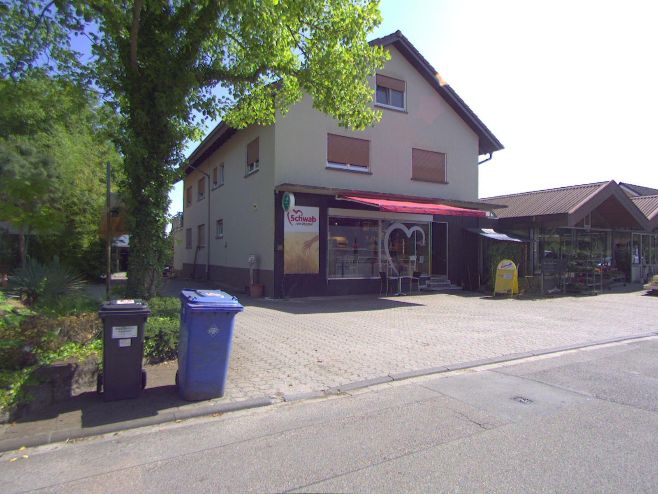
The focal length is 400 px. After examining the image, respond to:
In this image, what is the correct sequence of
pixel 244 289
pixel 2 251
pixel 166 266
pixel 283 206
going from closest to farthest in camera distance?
pixel 283 206, pixel 244 289, pixel 2 251, pixel 166 266

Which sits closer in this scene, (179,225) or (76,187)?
(76,187)

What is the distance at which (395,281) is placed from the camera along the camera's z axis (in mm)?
15090

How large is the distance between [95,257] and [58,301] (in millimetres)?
12804

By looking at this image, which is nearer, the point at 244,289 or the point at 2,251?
the point at 244,289

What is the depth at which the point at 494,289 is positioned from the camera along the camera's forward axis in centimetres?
1580

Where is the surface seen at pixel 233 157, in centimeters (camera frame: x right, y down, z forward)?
(-416, -373, 1742)

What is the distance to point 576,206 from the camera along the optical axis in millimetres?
17114

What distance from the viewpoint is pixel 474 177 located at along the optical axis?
61.1 feet

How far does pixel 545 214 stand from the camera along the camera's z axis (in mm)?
17191

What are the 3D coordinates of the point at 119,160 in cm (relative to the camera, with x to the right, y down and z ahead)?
(-378, -150, 719)

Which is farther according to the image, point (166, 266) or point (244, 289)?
point (166, 266)

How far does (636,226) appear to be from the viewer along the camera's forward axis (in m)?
22.9

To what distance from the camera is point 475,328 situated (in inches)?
351

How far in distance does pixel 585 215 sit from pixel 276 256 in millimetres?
15774

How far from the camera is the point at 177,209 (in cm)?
2927

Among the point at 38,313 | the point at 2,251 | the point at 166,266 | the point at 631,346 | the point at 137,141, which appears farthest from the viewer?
the point at 166,266

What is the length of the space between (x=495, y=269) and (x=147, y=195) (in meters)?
13.1

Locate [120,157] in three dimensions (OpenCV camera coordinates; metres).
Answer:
(-3.83, -1.57, 7.29)

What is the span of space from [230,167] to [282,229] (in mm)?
5720

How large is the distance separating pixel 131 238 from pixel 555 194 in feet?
60.8

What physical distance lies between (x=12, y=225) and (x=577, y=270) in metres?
19.6

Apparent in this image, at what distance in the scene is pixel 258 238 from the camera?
14.7 m
